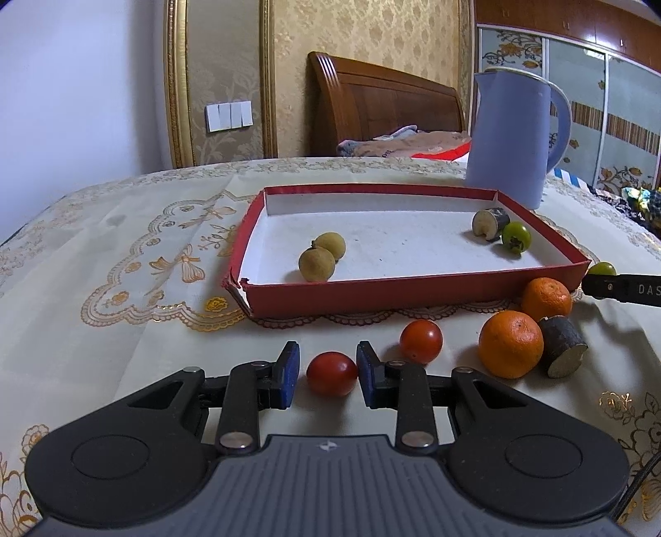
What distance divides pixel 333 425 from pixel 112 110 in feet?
3.206

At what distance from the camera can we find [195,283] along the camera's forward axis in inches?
9.44

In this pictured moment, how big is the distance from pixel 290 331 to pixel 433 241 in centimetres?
18.6

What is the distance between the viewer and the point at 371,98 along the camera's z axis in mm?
1319

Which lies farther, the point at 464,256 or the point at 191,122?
the point at 191,122

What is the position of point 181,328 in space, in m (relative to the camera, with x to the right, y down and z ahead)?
(-0.102, 0.037, 0.197)

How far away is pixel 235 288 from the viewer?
18.8 centimetres

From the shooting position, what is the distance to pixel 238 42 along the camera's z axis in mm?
774

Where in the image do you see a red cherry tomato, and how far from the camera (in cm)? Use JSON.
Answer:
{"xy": [331, 374], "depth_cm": 14.4}

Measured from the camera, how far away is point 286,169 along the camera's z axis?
555 millimetres

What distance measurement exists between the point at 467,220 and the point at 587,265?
16.5 centimetres

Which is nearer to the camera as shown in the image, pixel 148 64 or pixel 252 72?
pixel 148 64

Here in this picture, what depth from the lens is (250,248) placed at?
10.20 inches

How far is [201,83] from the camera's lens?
753 mm

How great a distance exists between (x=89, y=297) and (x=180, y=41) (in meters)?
0.822

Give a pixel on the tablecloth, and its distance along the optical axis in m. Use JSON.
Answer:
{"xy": [123, 256], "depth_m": 0.283}

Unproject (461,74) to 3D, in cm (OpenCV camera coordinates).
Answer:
(123.9, -184.7, 222.8)

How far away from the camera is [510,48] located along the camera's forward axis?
2298 millimetres

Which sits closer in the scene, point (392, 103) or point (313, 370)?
point (313, 370)
